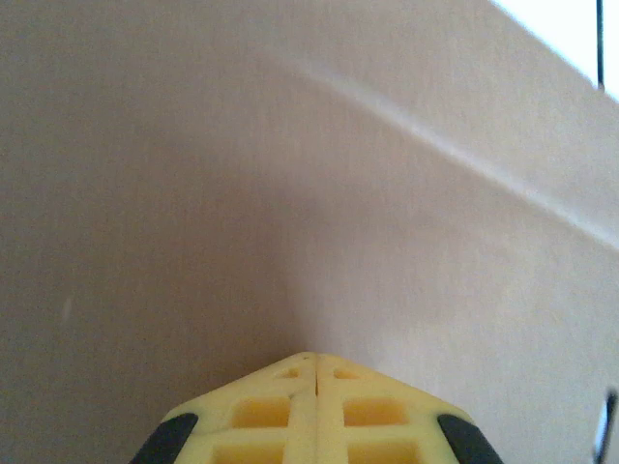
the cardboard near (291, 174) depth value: 9.8 centimetres
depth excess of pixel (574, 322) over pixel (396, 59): 3.2 centimetres
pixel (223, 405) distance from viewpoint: 6.7 centimetres
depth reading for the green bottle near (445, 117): no green bottle in view
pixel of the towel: no towel in view
